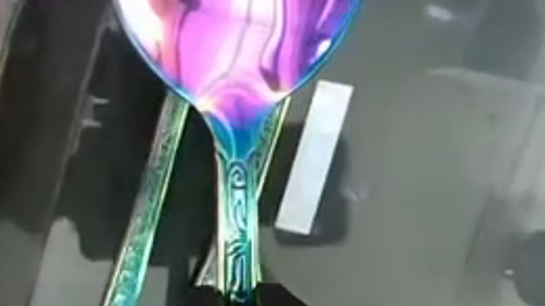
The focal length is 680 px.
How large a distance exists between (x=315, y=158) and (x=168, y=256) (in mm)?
45

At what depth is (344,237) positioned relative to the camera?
0.185 meters

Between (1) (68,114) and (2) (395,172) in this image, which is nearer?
(1) (68,114)

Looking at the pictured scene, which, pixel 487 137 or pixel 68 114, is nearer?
pixel 68 114

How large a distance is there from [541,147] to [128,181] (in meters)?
0.111

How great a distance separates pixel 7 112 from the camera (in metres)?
0.163

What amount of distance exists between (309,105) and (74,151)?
6.1 centimetres

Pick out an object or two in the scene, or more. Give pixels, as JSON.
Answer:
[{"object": "clear bin", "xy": [541, 210]}]

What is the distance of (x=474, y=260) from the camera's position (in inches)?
7.64

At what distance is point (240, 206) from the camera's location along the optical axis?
0.101 m

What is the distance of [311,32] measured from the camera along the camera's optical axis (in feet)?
0.334

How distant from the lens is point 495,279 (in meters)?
0.196

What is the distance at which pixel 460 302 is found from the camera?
195 mm

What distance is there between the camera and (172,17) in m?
0.099

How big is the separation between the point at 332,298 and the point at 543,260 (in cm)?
6.0

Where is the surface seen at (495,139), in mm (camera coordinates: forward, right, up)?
(191, 58, 3)

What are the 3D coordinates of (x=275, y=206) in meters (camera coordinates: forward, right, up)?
(0.177, 0.000, -0.014)
